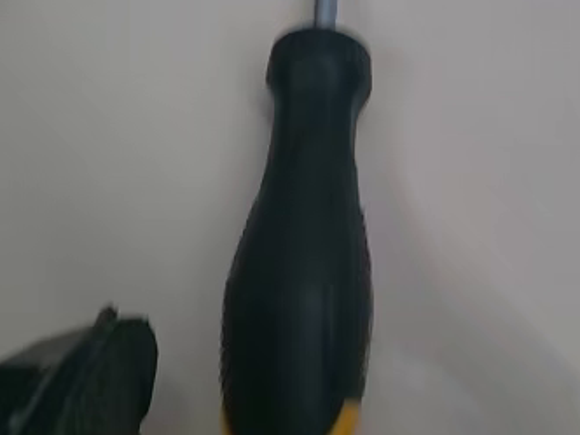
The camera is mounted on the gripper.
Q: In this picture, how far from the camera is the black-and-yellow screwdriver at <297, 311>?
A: Roughly 99 mm from the viewpoint.
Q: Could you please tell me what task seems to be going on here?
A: The gripper seems to be reaching for or handling a screwdriver.
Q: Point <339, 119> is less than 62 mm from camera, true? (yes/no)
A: No.
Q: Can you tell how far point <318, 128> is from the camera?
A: Estimated at 117 mm.
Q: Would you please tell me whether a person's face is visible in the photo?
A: No, there is no person's face visible in the photo.
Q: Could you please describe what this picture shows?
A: A slightly blurry close-up shows a black screwdriver handle with yellow accents and part of a metal shaft against a plain pale surface, with a dark gripper finger at the lower left.
